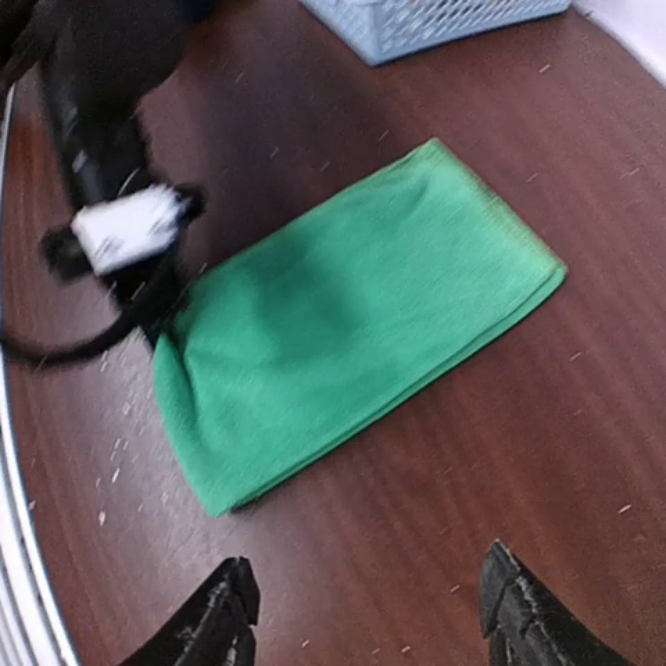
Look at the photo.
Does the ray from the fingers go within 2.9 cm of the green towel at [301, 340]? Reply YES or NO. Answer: NO
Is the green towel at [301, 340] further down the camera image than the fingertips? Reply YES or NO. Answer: NO.
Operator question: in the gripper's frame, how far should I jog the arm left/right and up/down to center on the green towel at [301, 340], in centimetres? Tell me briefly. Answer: It's 4.1 cm to the left and 4.1 cm down.
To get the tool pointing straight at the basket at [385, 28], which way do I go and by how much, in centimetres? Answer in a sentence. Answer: To point right at the basket at [385, 28], I need to shift 1.7 cm to the right and 18.9 cm up.
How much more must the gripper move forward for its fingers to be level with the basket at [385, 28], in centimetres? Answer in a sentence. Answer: The remaining forward travel before the fingers are even with the basket at [385, 28] is 37.6 cm.
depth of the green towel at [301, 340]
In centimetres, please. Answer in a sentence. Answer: Along the camera's viewing axis, the green towel at [301, 340] is 30.4 cm out.
